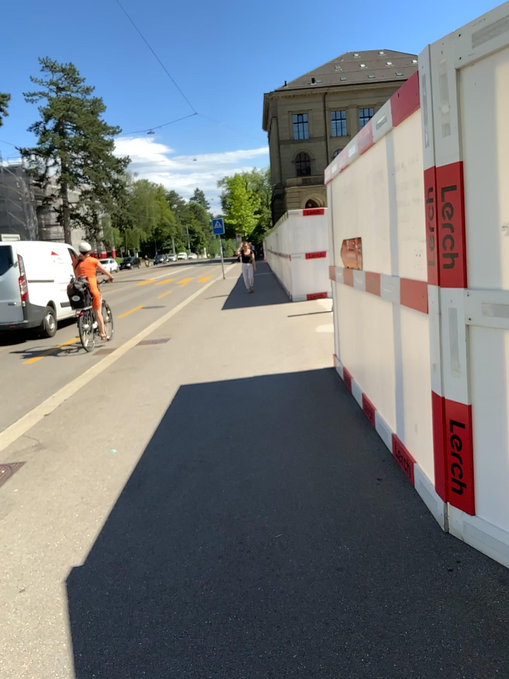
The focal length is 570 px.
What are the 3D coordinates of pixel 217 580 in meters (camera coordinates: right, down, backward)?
(-0.16, 1.03, -2.41)

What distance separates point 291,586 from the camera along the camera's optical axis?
7.62ft

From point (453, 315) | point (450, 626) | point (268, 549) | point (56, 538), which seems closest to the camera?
point (450, 626)

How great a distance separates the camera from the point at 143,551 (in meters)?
2.72

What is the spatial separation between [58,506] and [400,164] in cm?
272

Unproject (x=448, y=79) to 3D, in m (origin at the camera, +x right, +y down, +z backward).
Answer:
(0.76, -1.02, -2.26)

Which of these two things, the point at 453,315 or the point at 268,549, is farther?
the point at 268,549

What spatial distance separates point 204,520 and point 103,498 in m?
0.77

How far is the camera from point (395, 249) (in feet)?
10.5

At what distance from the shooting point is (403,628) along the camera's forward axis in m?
2.02

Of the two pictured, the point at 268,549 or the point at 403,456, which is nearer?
the point at 268,549

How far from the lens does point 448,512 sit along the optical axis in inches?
104

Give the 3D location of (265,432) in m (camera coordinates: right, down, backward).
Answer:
(0.07, 0.72, -4.30)

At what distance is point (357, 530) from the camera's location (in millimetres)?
2721

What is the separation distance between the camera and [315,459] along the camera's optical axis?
12.1 ft

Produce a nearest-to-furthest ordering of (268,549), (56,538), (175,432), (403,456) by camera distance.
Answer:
(268,549), (56,538), (403,456), (175,432)

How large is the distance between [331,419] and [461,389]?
212 centimetres

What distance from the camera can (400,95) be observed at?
2879 millimetres

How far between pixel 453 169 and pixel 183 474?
2396mm

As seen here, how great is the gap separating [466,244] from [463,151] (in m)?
0.36

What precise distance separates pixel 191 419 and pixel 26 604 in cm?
247

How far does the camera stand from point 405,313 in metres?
3.03

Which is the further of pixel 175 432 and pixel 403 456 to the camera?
pixel 175 432
